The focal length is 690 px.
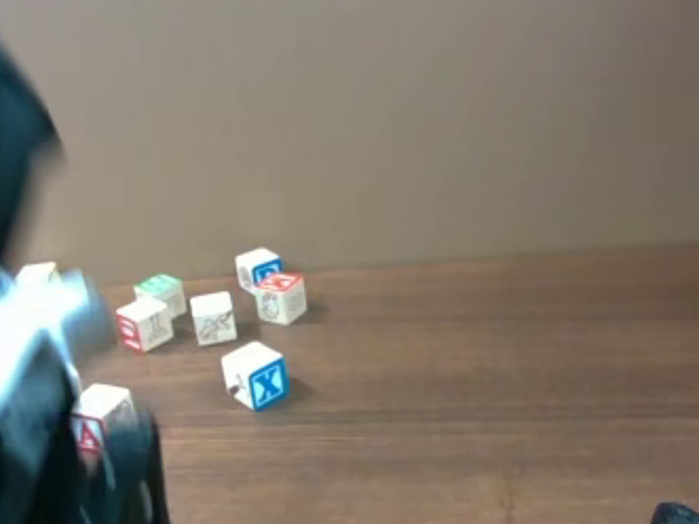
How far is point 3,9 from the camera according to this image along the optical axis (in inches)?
21.95

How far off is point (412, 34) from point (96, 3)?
260 mm

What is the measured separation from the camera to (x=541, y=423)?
0.41 metres

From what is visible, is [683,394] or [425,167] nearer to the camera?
[683,394]

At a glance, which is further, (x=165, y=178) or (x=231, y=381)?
(x=165, y=178)

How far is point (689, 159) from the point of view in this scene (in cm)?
60.1

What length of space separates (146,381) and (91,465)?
29.0 centimetres

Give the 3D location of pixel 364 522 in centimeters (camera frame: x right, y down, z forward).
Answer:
(0.7, 13.4, 34.8)

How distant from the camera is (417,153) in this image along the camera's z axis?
603mm

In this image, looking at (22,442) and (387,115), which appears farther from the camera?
(387,115)

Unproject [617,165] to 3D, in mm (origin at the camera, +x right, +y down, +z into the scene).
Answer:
(230, -82, 605)

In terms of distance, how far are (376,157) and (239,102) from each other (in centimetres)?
12.7

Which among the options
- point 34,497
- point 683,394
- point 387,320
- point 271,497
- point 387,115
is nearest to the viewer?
point 34,497

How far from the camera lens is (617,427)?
402 millimetres

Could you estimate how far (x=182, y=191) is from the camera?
0.62 meters

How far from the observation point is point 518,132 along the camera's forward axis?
0.59m

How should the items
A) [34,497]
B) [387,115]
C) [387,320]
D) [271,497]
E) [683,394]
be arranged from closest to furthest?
[34,497] < [271,497] < [683,394] < [387,320] < [387,115]

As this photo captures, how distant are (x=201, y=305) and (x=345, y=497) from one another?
0.22 meters

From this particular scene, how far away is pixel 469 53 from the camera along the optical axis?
568mm

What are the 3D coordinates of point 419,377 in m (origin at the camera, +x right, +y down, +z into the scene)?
(0.047, 0.078, 0.468)

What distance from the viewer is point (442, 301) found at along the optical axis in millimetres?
567

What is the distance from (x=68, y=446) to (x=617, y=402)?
33.2 centimetres

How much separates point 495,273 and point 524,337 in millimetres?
111
